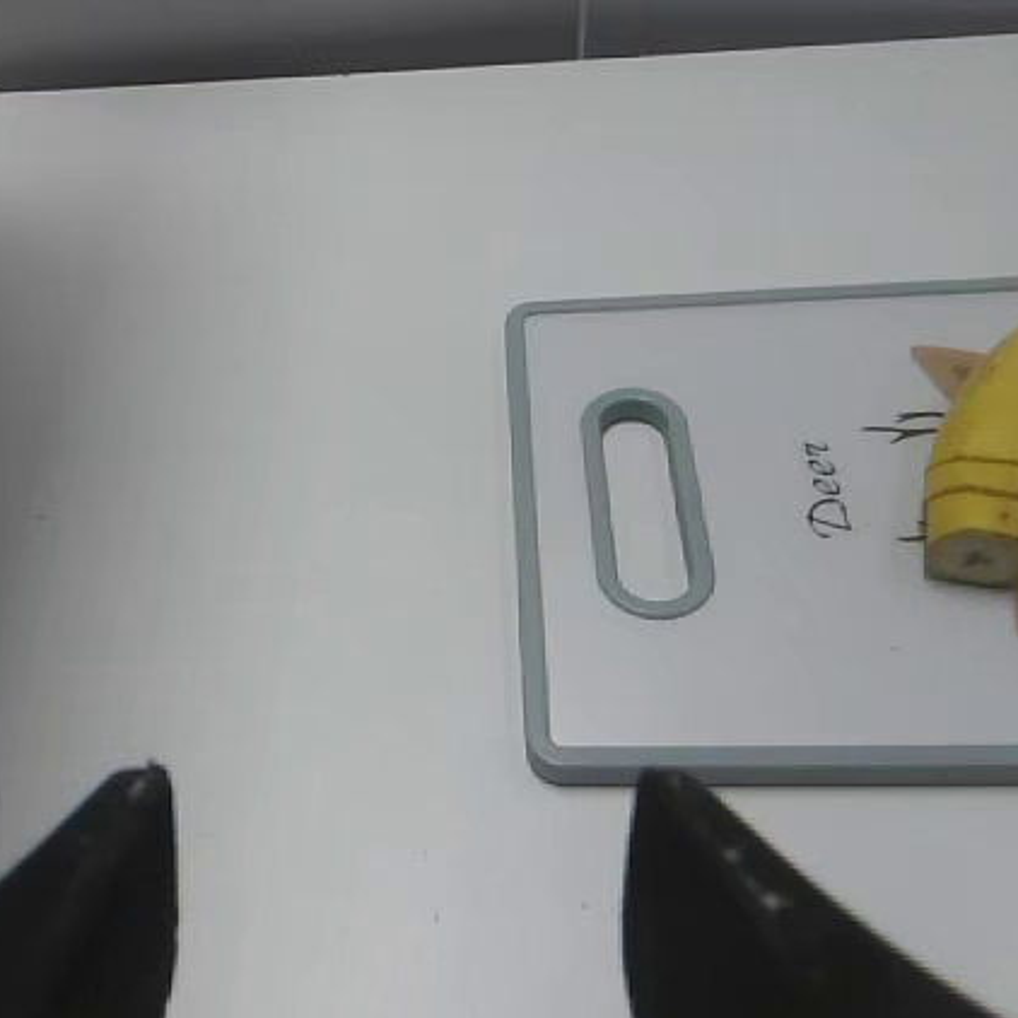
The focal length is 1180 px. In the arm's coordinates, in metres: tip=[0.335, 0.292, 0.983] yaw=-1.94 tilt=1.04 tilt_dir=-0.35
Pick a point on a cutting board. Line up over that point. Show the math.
Cutting board: pixel (563, 606)
Where the gripper would land: below the image
Gap right in the image ≈ 0.053 m
Gap up in the image ≈ 0.192 m
Image right, in the arm's axes = (cos(yaw), sin(yaw)) = (cos(-1.94), sin(-1.94)) = (-0.361, -0.933)
Image up, in the arm's axes = (-sin(yaw), cos(yaw)) = (0.933, -0.361)
Move = gap right × image right + gap up × image up = 0.053 × (-0.361, -0.933) + 0.192 × (0.933, -0.361) = (0.160, -0.119) m
New position = tip + move = (0.335, 0.292) + (0.160, -0.119) = (0.495, 0.173) m
Length of the move = √(0.160² + (-0.119)²) = 0.199 m
Already lined up (within 0.02 m)? 0.199 ≥ 0.02, so no
